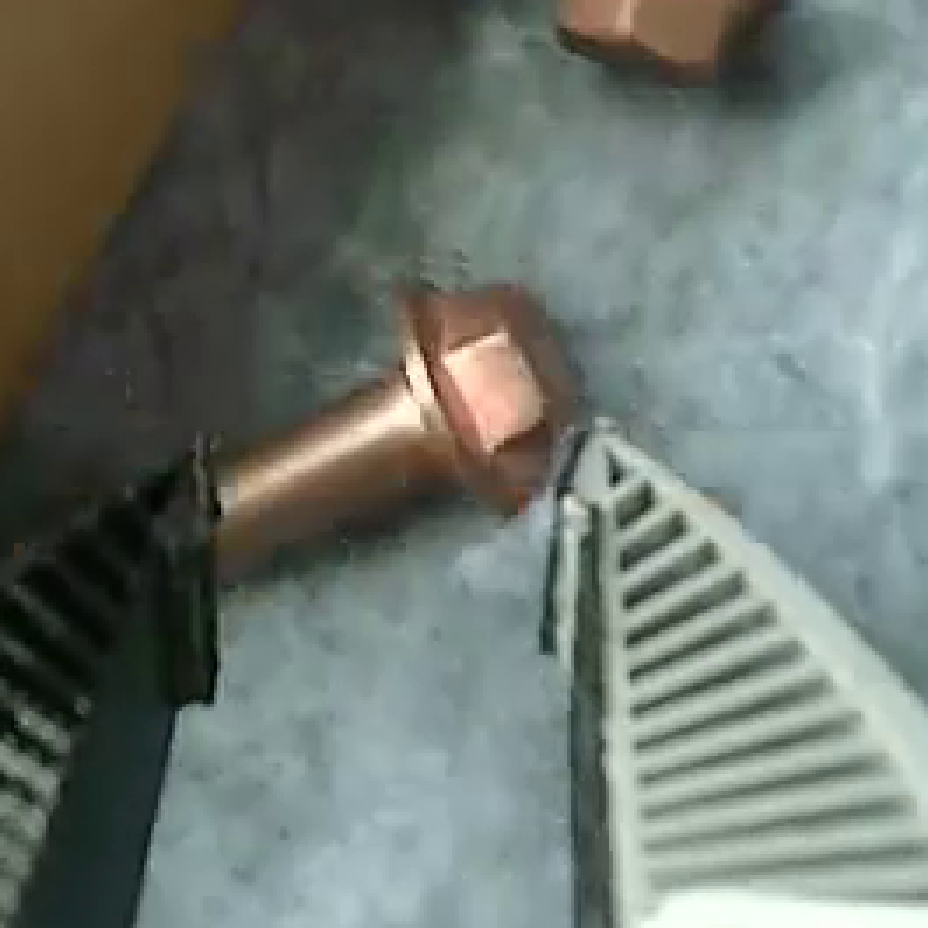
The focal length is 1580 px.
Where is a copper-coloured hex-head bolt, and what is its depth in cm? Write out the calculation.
Position in the image: (478, 400)
Opposite edges: (253, 449), (573, 375)
Apparent size = sqrt((573 - 253)**2 + (449 - 375)**2) = 328 px
Physical size ~ 2.9 cm
Distance from the camera = focal length * physical size / apparent size = 1580 * 2.9 / 328 = 14.0 cm
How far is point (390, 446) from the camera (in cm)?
13.4
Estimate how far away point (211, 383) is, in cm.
15.0
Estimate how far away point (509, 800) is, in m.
0.141
